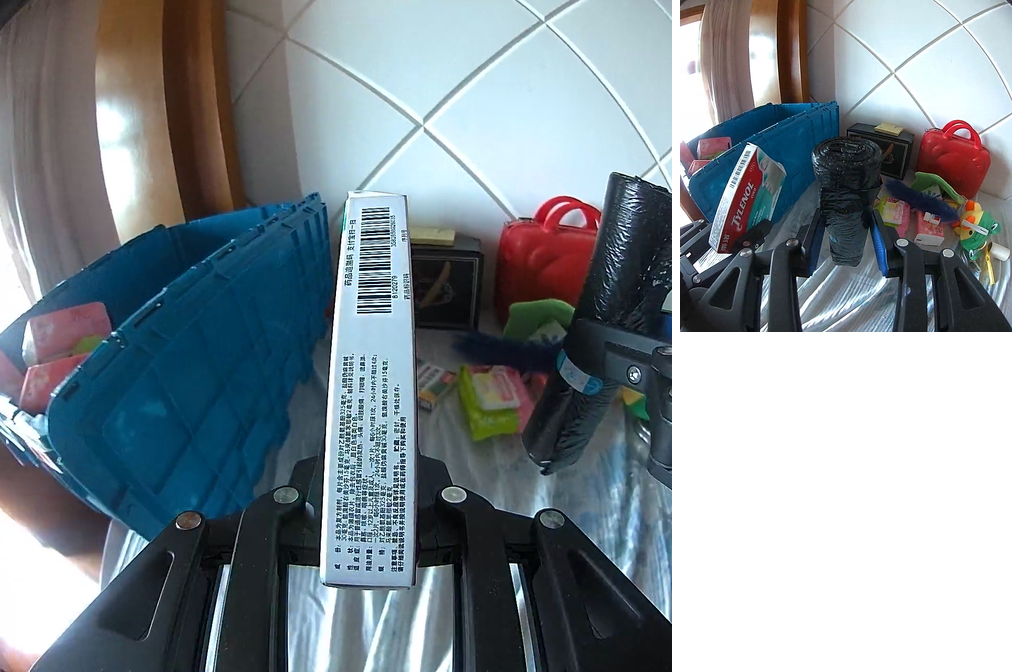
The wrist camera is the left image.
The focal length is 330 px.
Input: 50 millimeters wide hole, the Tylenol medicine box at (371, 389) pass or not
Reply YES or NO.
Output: YES
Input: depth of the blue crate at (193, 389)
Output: approximately 215 millimeters
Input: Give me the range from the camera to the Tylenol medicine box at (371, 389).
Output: approximately 78 millimeters
